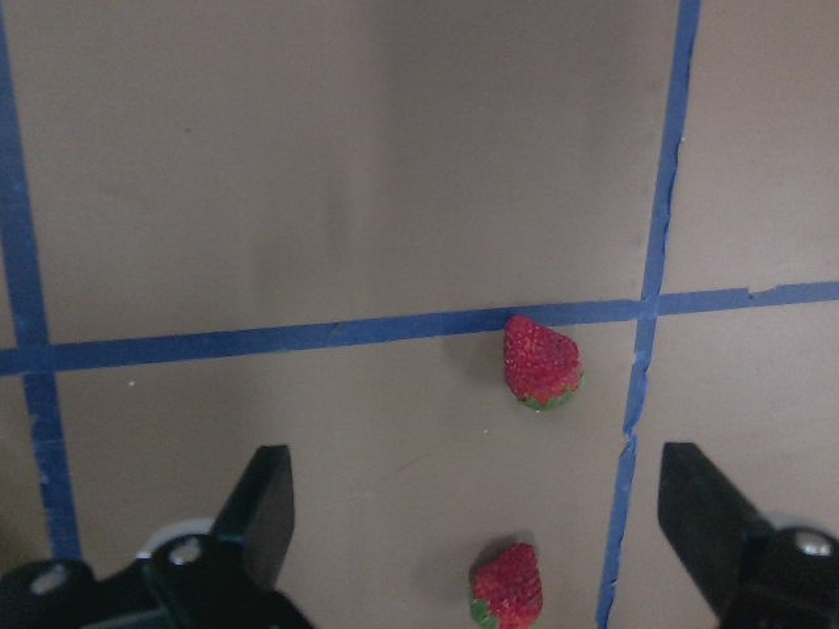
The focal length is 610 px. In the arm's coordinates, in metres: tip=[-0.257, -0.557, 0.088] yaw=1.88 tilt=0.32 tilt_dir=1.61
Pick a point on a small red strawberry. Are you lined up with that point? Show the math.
Small red strawberry: at (507, 583)
Where the gripper would land: (394, 349)
Gap right in the image ≈ 0.043 m
Gap up in the image ≈ -0.108 m
Image right, in the arm's axes = (cos(yaw), sin(yaw)) = (cos(1.88), sin(1.88)) = (-0.304, 0.953)
Image up, in the arm's axes = (-sin(yaw), cos(yaw)) = (-0.953, -0.304)
Move = gap right × image right + gap up × image up = 0.043 × (-0.304, 0.953) + (-0.108) × (-0.953, -0.304) = (0.090, 0.074) m
Target = tip + move = (-0.257, -0.557) + (0.090, 0.074) = (-0.167, -0.483) m
Distance to move = √(0.090² + 0.074²) = 0.117 m
Lined up (within 0.02 m)? 0.117 ≥ 0.02, so no
